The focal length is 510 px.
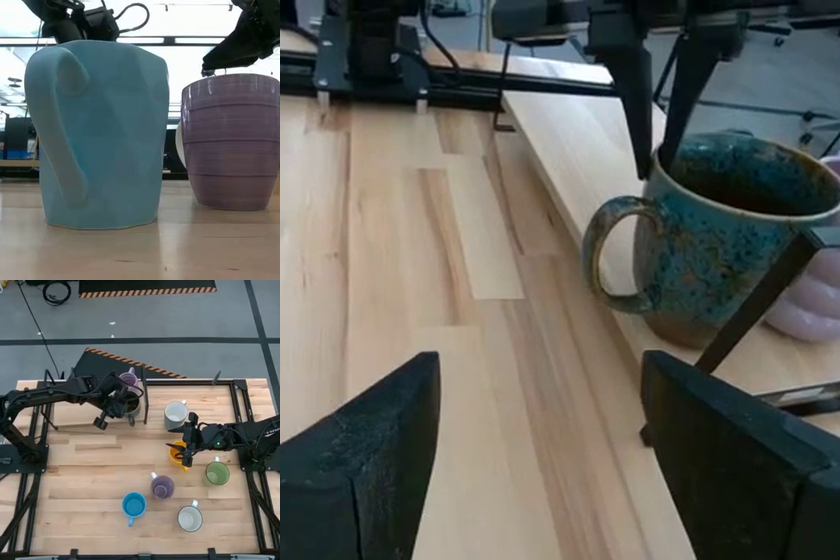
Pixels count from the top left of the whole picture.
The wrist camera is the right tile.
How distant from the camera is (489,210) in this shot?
47.2 centimetres

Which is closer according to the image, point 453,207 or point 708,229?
point 708,229

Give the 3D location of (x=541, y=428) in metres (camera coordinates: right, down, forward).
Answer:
(-0.012, 0.095, 0.324)

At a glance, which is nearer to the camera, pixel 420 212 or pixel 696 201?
pixel 696 201

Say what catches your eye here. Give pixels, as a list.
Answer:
- bar (767, 311)

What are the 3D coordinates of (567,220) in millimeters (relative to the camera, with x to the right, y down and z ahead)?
(4, -50, 428)

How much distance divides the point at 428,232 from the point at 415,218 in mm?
21

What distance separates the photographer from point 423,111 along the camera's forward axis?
56.6 centimetres

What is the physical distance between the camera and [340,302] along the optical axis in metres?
0.35

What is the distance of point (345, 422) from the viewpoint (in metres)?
0.07

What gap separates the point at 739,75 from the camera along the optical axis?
3542mm

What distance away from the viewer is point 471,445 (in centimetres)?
30.1

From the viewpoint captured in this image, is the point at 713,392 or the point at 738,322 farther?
the point at 738,322

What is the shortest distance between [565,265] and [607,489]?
19.7 cm

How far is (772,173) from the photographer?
0.32m

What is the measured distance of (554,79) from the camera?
0.68m

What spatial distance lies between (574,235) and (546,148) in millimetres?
123

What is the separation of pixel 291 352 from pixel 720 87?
3434 millimetres
